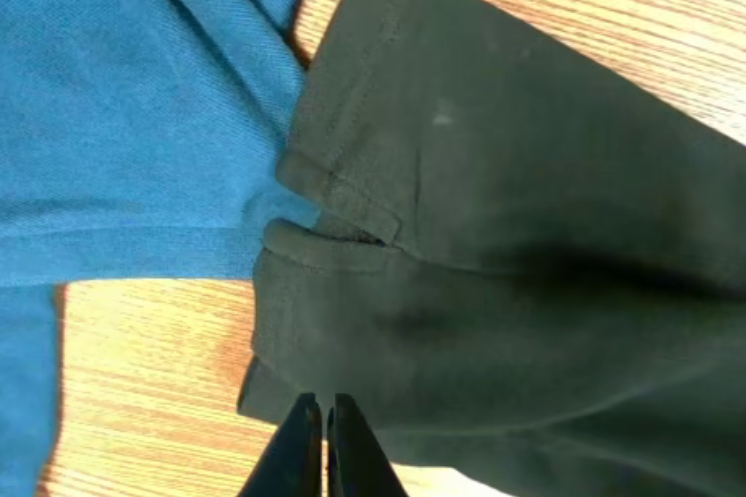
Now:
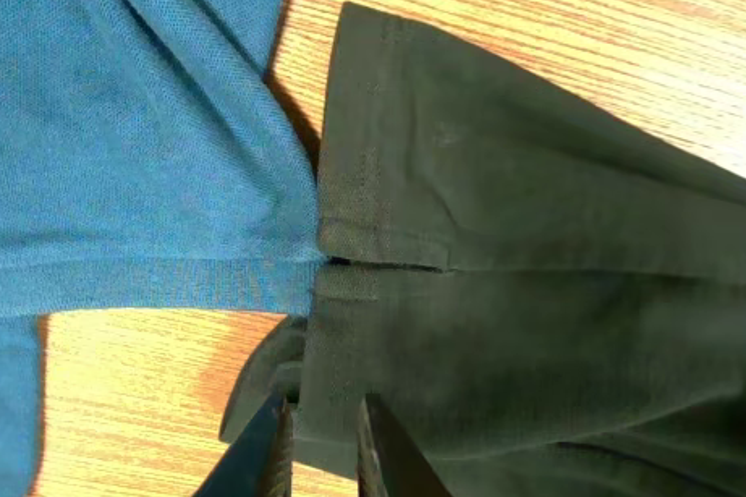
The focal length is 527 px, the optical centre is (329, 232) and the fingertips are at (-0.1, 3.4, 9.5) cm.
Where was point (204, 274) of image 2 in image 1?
[223, 243]
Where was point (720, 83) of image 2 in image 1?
out of view
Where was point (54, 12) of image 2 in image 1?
out of view
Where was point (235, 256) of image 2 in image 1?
[255, 225]
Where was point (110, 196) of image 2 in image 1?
[128, 163]
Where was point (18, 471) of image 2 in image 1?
[38, 441]
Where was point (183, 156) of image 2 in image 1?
[203, 120]
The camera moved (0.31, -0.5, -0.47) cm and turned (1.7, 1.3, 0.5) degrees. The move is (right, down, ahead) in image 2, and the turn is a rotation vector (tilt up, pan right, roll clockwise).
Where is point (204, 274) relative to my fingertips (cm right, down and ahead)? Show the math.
Same point in image 1: (223, 243)
Lens distortion: small
Without the rotation = (223, 243) rotated by (-1.7, -1.3, -0.5) degrees = (211, 260)
Shift in y = 260 - 274 = -14 px
Pixels from centre = 260 - 232 = 28 px
Depth = (focal length × move down - pixels from centre × move ahead) / shift = (527 × (-0.5) - 28 × (-0.47)) / (-14) = (-263.5 - (-13.16)) / (-14) = -250.34 / (-14) = 17.9 cm
Right of the camera = (x - centre x) × depth / focal length = (204 - 329) × 17.9 / 527 = -4.2 cm
Down from the camera = (y - centre y) × depth / focal length = (274 - 232) × 17.9 / 527 = 1.4 cm
From the fingertips = (right, down, depth) - fingertips = (-4.2, 1.4, 17.9) - (-0.1, 3.4, 9.5) = (-4.1, -2.0, 8.4) cm
Between the fingers? no
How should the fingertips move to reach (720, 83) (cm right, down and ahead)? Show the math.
Same point in image 1: out of view, so can't triangulate
Depth by eye ≈ 18.5 cm
Right of the camera ≈ 14.0 cm
Down from the camera ≈ -5.3 cm
From the fingertips = (right, down, depth) - fingertips = (14.0, -5.3, 18.5) - (-0.1, 3.4, 9.5) = (14.1, -8.7, 9.0) cm
Between the fingers? no
